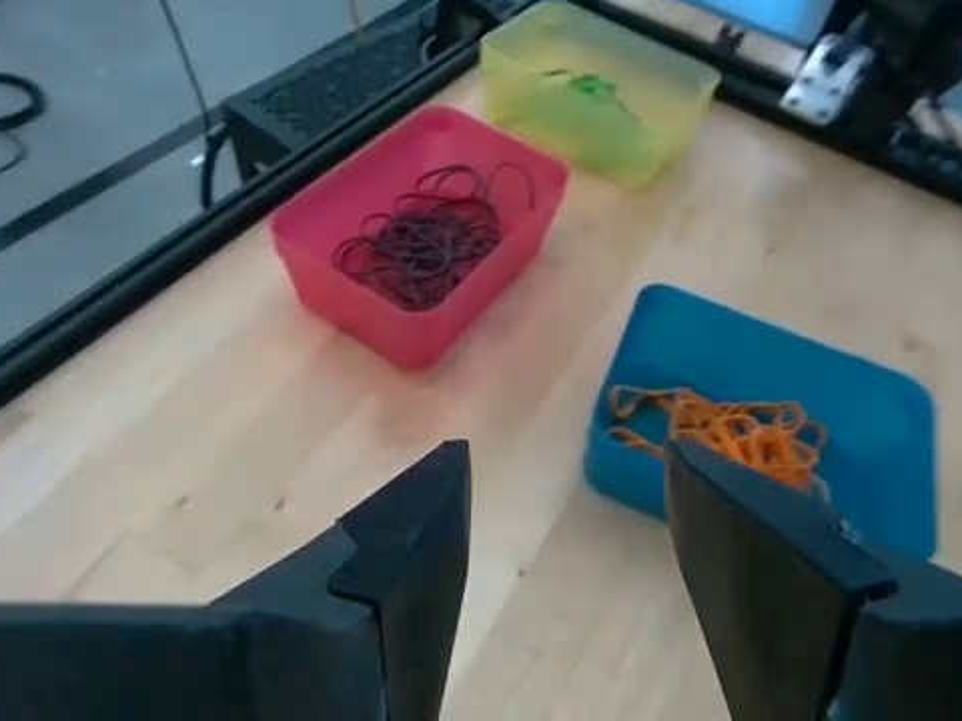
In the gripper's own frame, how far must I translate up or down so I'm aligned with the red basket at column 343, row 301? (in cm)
down 4.2cm
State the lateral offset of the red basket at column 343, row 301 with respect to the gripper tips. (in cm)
left 11.2cm
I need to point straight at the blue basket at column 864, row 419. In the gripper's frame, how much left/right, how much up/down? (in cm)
right 21.8cm, then down 11.8cm
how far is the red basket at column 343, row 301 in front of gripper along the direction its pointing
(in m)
around 0.289m
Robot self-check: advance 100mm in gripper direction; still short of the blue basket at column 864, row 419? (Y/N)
Y
